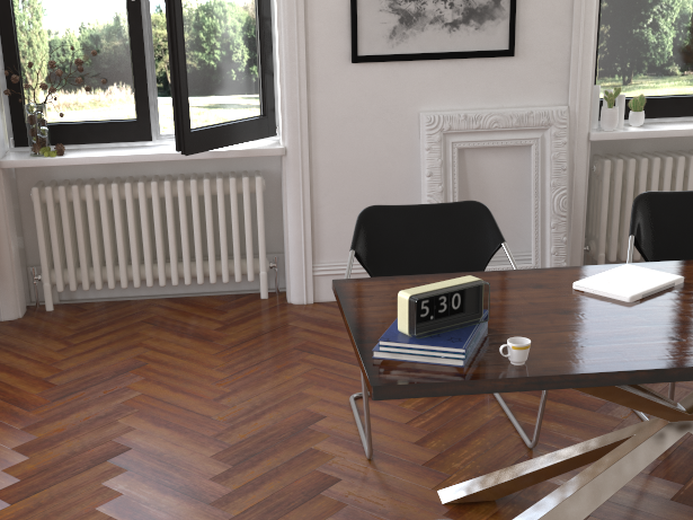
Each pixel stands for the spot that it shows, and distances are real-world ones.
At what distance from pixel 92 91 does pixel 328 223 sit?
1.51 meters

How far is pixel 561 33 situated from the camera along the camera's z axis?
5548 millimetres

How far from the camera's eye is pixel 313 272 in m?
5.73

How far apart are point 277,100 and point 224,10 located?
2.07 feet

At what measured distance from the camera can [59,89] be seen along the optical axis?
5.41 metres

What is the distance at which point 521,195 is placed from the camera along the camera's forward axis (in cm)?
576

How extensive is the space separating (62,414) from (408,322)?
2120mm

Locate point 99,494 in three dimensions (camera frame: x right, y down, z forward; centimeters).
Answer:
(-91, 87, 362)

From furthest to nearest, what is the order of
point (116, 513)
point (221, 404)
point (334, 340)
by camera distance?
point (334, 340) > point (221, 404) > point (116, 513)

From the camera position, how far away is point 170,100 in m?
8.67

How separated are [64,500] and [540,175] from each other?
128 inches

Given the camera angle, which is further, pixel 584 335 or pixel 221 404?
pixel 221 404

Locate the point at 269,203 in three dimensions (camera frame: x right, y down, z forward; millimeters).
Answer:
(-459, -335, 5989)

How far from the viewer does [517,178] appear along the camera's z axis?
5.73 metres

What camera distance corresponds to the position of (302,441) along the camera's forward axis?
402cm

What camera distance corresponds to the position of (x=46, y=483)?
3705mm

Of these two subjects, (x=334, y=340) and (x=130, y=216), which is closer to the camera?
(x=334, y=340)

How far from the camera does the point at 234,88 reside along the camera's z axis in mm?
5444

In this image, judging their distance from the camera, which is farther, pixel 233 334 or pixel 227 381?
pixel 233 334

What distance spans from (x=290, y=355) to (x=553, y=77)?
2.14 meters

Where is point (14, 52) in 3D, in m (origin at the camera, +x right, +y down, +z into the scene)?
(-1.82, -1.13, 5.47)

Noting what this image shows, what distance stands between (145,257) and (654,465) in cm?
311

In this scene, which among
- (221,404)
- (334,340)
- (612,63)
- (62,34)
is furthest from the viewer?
(612,63)
